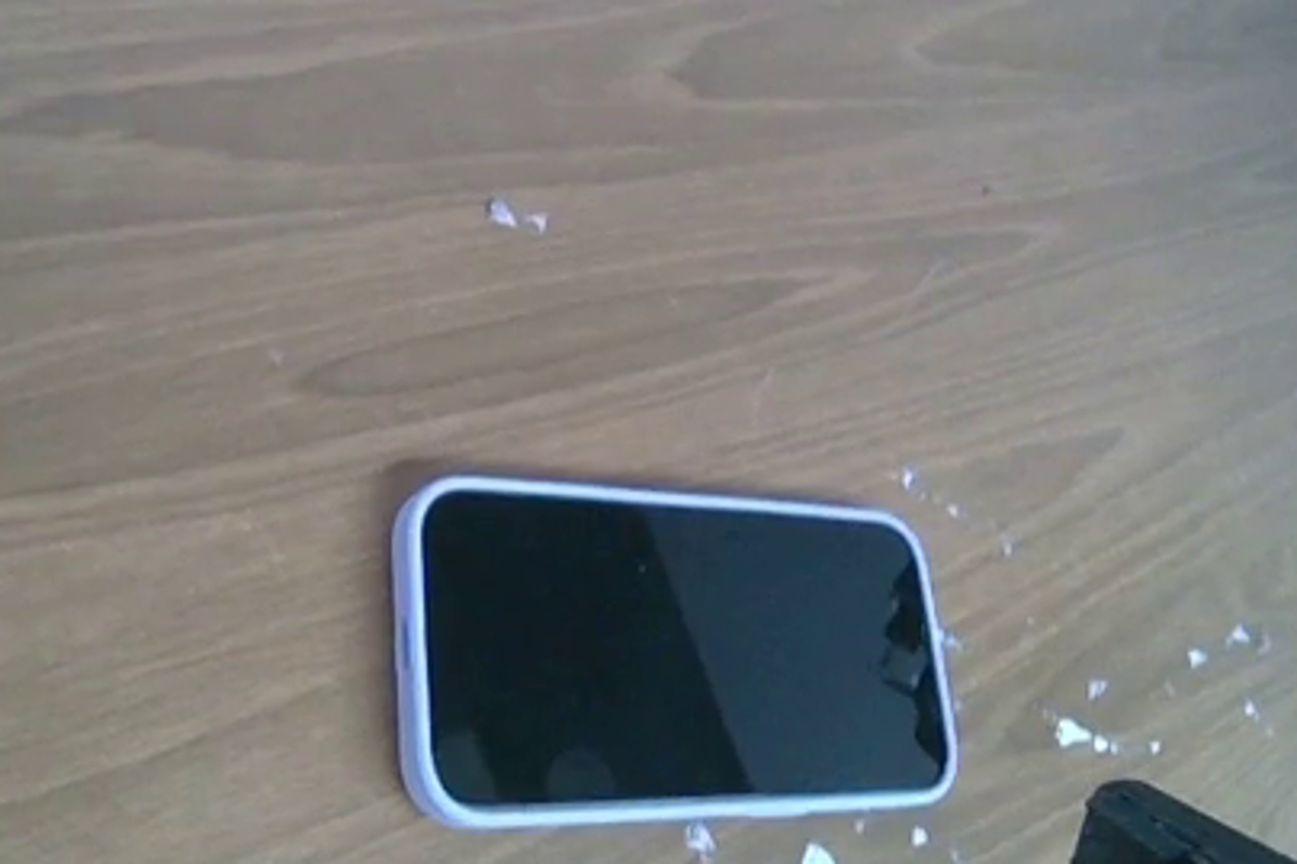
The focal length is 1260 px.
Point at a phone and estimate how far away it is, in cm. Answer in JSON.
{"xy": [621, 653], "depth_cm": 28.6}
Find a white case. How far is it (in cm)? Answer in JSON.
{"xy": [409, 566], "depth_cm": 27.0}
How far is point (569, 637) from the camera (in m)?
0.28
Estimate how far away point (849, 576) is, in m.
0.32
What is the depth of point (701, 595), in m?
0.30
